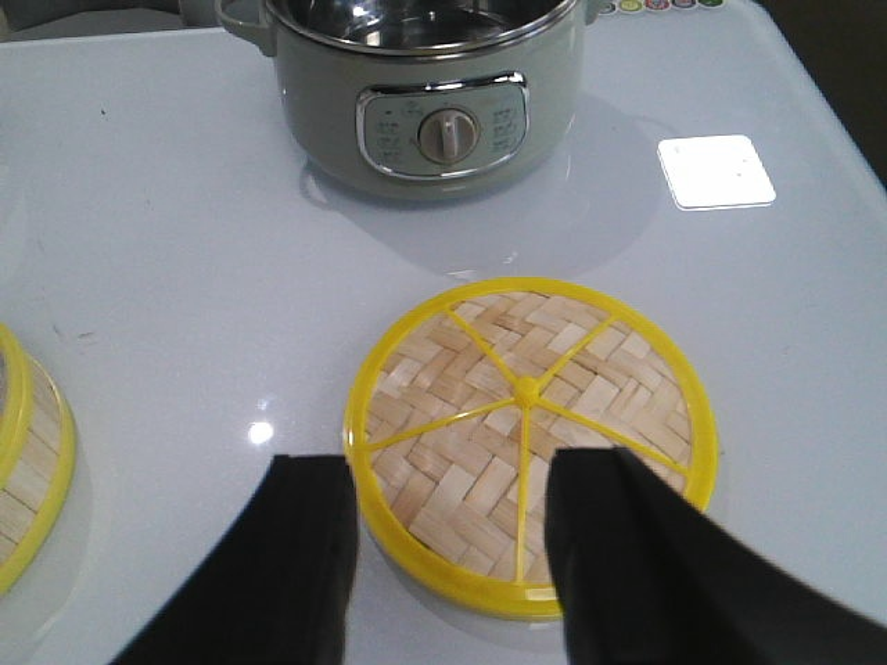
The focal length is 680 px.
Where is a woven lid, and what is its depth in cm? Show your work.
Pixel: (503, 373)
Edges: (379, 541), (661, 331)
Apparent size = sqrt((661 - 379)^2 + (541 - 331)^2) = 352 px
Physical size: about 22.2 cm
Distance = focal length * physical size / apparent size = 680 * 22.2 / 352 = 42.9 cm
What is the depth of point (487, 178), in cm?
51.7
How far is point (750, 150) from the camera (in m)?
0.58
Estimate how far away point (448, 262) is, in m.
0.52
